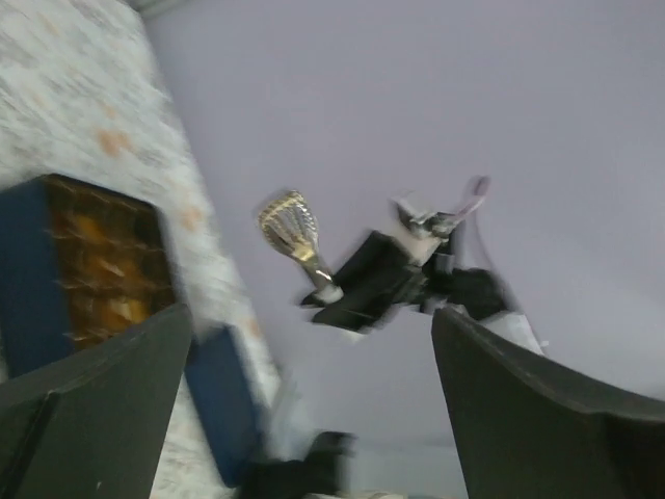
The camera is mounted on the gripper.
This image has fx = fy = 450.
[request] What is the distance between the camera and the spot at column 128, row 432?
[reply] 0.097 m
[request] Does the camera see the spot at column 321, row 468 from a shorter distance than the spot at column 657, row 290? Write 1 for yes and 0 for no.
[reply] 1
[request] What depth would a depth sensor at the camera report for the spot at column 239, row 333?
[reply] 0.797 m
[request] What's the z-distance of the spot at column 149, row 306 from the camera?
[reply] 0.470 m
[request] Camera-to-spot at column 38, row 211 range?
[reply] 0.346 m
